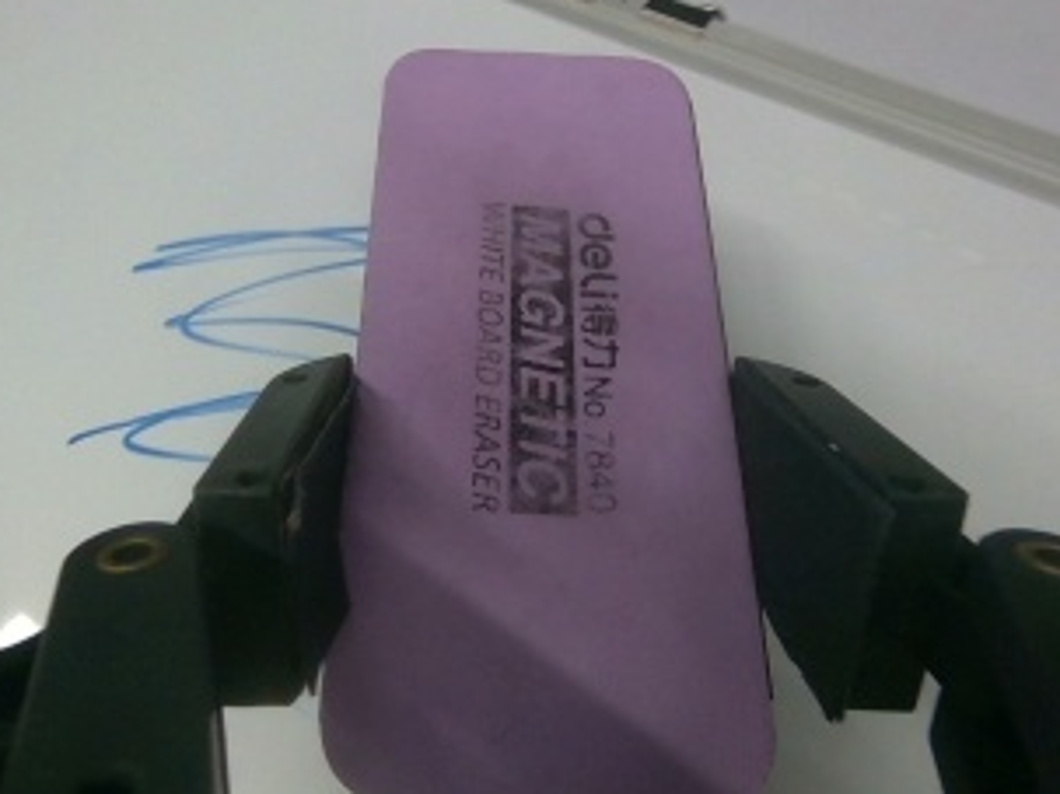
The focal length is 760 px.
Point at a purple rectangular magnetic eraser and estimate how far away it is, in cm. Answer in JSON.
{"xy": [543, 666], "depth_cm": 7.7}
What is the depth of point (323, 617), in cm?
7.7
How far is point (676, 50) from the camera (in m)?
0.197
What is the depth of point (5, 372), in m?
0.183
